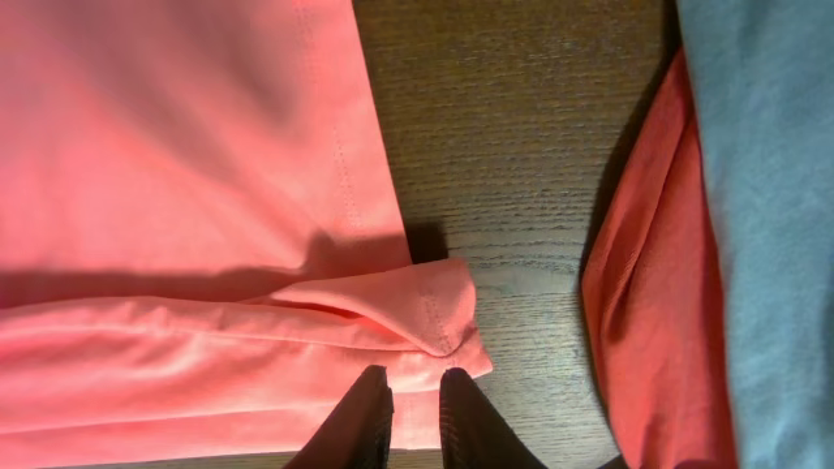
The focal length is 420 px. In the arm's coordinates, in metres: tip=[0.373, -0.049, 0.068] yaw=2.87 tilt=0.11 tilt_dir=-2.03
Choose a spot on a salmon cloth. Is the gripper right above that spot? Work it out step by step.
Salmon cloth: pixel (653, 279)
Where the gripper would land: (410, 285)
Offset right in the image ≈ 0.088 m
Offset up in the image ≈ 0.000 m
Image right, in the arm's axes = (cos(yaw), sin(yaw)) = (cos(2.87), sin(2.87)) = (-0.963, 0.268)
Image up, in the arm's axes = (-sin(yaw), cos(yaw)) = (-0.268, -0.963)
Move = offset right * image right + offset up * image up = 0.088 * (-0.963, 0.268) + 0.000 * (-0.268, -0.963) = (-0.085, 0.024) m
Goal = tip + move = (0.373, -0.049) + (-0.085, 0.024) = (0.288, -0.025) m
Distance to move = sqrt((-0.085)^2 + 0.024^2) = 0.088 m
Lined up (within 0.02 m)? 0.088 >= 0.02, so no
